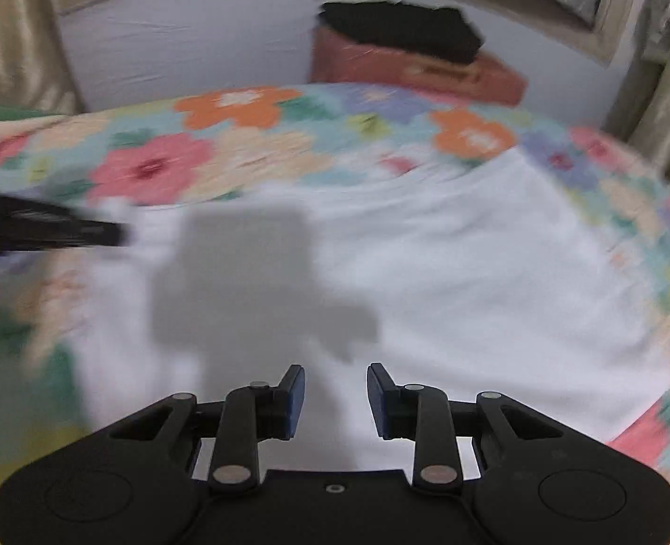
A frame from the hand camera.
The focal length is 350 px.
(1) Locate the black cloth with one point.
Solution: (402, 26)
(2) reddish-brown suitcase visible?
Solution: Yes
(3) Could you estimate how far the spot at pixel (448, 342) is from the camera? I need it in millimeters. No need to be exact. Reply in plain English.
Solution: 249 mm from the camera.
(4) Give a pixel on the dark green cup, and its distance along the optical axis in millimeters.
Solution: This photo doesn't show any dark green cup.
(5) The spot at pixel (324, 339) is how far from the spot at pixel (118, 52)? I need it in millimeters. No need to be exact. Reply in plain English.
Solution: Approximately 944 mm.
